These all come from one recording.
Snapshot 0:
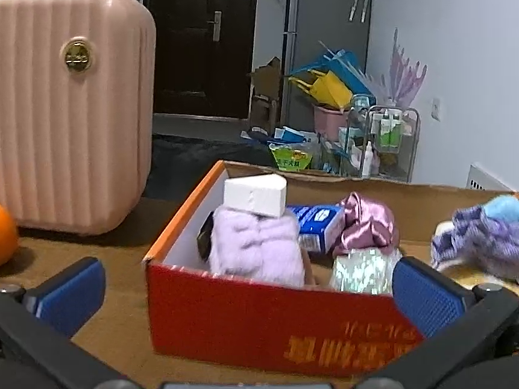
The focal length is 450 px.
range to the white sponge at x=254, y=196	301 mm.
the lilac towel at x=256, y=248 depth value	273 mm.
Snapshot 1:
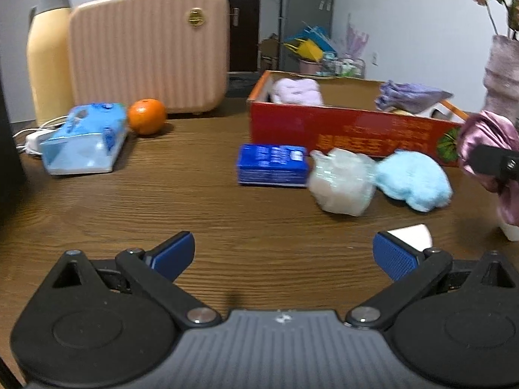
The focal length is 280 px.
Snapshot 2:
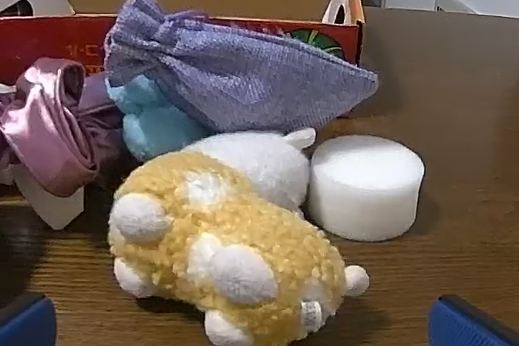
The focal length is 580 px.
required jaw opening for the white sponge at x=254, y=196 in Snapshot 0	26 mm.
